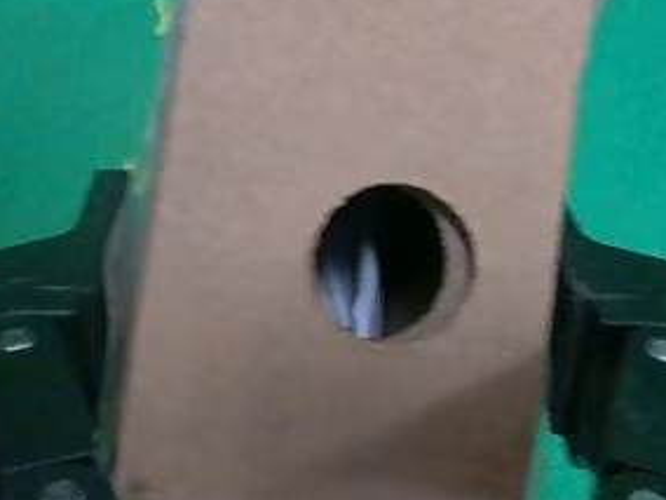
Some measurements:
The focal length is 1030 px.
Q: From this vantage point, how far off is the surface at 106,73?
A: 0.353 m
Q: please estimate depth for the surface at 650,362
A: 0.117 m
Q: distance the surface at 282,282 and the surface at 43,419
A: 0.033 m
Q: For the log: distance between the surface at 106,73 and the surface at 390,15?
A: 0.249 m
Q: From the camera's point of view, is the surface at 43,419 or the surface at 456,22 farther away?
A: The surface at 456,22
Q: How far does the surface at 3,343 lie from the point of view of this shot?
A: 0.114 m
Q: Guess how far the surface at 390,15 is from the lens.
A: 0.122 m
